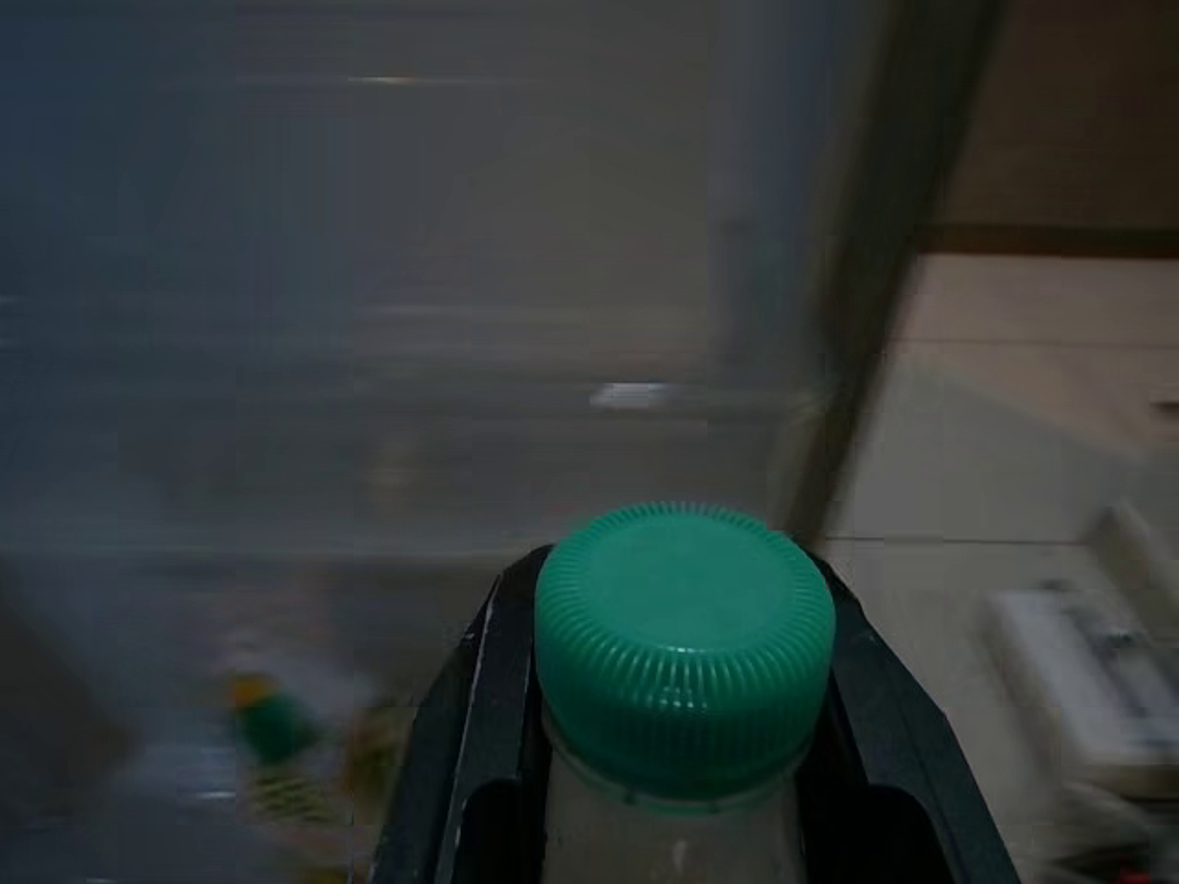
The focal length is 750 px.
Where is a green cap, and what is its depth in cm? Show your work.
Position in the image: (686, 621)
Opposite edges: (536, 651), (829, 651)
Span in the image = 829 − 536 = 293 px
Physical span ≈ 2.6 cm
Depth = focal length × physical span ÷ span in the image = 750 × 2.6 ÷ 293 = 6.7 cm
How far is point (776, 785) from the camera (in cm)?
6.9
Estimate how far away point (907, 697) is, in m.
0.073
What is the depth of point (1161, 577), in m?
0.889
